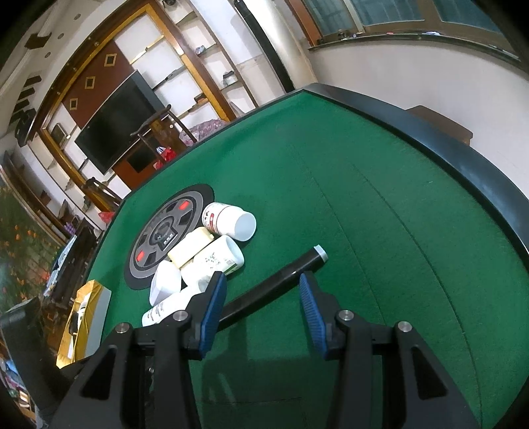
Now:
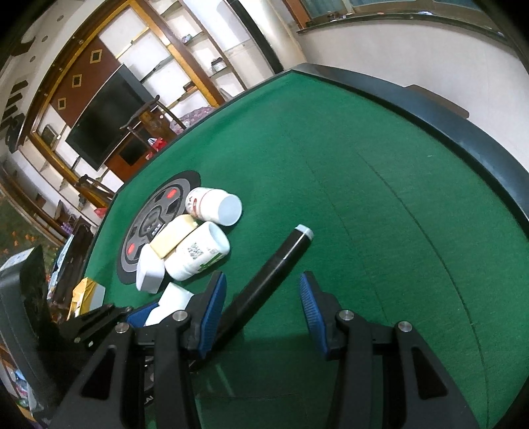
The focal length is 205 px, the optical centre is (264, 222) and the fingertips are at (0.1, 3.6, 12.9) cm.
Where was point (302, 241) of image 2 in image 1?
[315, 260]
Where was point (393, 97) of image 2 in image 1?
[399, 123]
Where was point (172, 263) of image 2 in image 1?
[189, 272]
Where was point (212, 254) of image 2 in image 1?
[228, 264]
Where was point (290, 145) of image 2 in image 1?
[301, 165]
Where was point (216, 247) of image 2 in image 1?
[232, 258]
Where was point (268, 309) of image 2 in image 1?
[275, 318]
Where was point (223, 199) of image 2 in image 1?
[240, 216]
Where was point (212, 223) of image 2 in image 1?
[228, 237]
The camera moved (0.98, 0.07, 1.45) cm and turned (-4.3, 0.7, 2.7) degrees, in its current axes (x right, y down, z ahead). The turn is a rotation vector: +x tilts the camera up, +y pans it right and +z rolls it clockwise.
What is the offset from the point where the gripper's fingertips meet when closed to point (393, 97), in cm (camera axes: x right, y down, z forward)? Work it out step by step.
Same point in image 1: (399, 123)
Lens distortion: too large to triangulate
Depth by eye ~ 18.9 cm
Right of the camera ~ 16.9 cm
Down from the camera ~ -16.3 cm
Offset = (right, down, depth) - fingertips = (16.9, -16.3, 18.9) - (0.1, 3.6, 12.9) = (16.8, -19.9, 6.0) cm
If I closed now, would that point be between the fingertips? no
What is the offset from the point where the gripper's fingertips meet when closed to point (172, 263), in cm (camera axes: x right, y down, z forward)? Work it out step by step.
Same point in image 1: (189, 272)
Lens distortion: too large to triangulate
Depth by eye ~ 16.8 cm
Right of the camera ~ -8.3 cm
Down from the camera ~ 3.6 cm
Offset = (right, down, depth) - fingertips = (-8.3, 3.6, 16.8) - (0.1, 3.6, 12.9) = (-8.4, 0.0, 3.9) cm
If I closed now, would that point be between the fingertips? no
